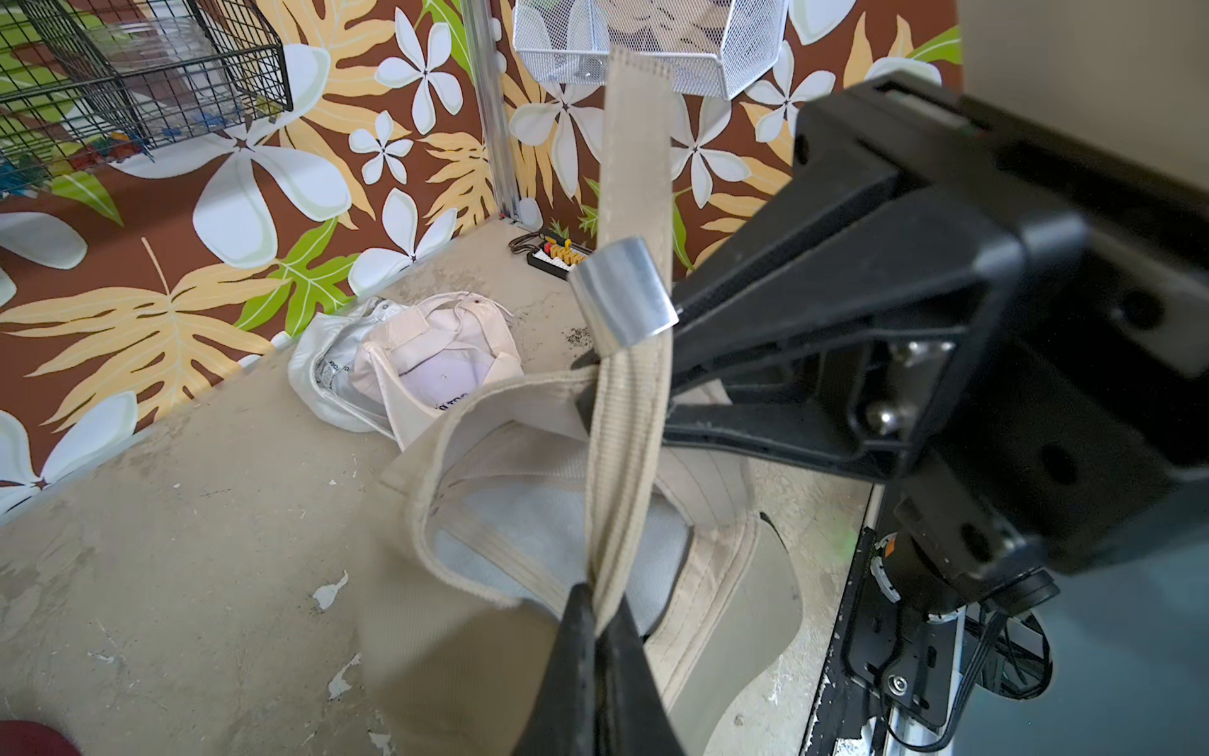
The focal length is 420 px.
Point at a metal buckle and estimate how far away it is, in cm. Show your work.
Position in the image: (624, 294)
Edges: (601, 248), (641, 342)
Apparent size = sqrt((641 - 601)**2 + (342 - 248)**2) = 102 px
True size ~ 2.1 cm
Distance = focal length * true size / apparent size = 420 * 2.1 / 102 = 8.6 cm
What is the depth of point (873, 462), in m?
0.104
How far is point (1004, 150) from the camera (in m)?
0.077
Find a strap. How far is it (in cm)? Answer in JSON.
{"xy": [628, 424], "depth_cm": 8.7}
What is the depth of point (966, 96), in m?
0.091
